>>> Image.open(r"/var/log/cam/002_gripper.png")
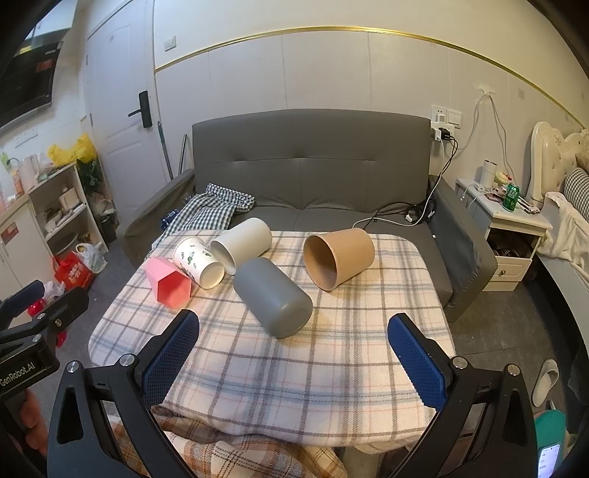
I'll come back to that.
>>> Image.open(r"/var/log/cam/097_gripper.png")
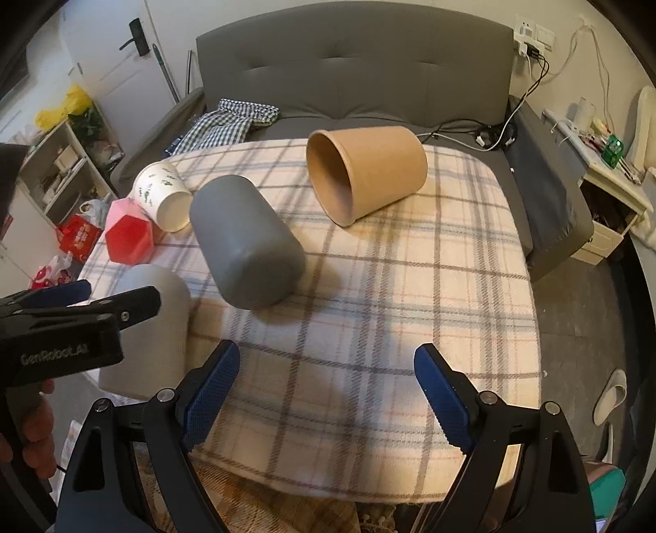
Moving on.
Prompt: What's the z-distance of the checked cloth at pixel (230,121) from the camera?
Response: It's roughly 73.1 centimeters from the lens.

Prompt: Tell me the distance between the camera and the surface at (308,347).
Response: 18.1 centimeters from the camera.

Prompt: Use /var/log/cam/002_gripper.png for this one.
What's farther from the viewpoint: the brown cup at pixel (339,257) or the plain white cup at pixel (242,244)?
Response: It would be the plain white cup.

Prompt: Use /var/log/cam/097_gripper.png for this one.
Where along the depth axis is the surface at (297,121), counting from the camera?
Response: It's roughly 76.8 centimeters from the lens.

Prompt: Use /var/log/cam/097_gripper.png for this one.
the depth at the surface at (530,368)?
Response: Estimated at 14.6 centimeters.

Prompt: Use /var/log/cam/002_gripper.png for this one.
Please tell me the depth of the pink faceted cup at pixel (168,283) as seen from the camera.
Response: It's roughly 31.4 centimeters from the lens.

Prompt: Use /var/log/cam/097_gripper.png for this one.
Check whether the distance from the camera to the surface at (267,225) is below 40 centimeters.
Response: Yes.

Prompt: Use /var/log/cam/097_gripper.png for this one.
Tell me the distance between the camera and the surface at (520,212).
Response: 48.8 centimeters from the camera.

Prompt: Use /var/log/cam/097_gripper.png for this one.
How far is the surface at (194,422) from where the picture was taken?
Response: Somewhere near 6.1 centimeters.

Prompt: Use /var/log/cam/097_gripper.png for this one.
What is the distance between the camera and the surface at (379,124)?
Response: 70.6 centimeters.

